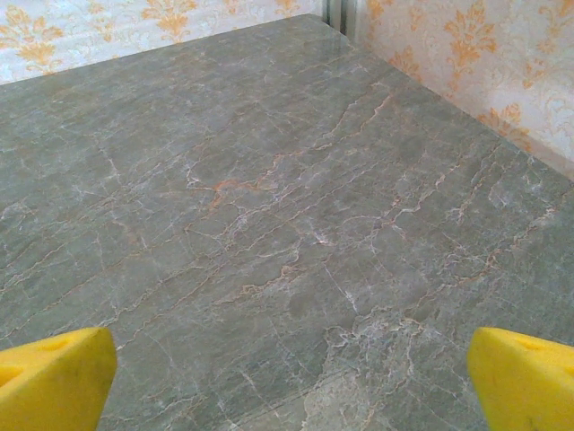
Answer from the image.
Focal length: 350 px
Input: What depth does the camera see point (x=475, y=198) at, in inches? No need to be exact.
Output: 9 inches, roughly.
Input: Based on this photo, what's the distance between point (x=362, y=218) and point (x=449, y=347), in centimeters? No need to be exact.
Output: I'd say 8 centimeters.
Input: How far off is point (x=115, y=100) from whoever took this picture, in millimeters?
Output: It's roughly 328 millimeters from the lens.
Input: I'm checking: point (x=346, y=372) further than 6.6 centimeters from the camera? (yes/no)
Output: Yes.
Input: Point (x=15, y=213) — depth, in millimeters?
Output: Roughly 233 millimeters.
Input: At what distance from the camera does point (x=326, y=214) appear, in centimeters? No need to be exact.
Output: Roughly 22 centimeters from the viewpoint.
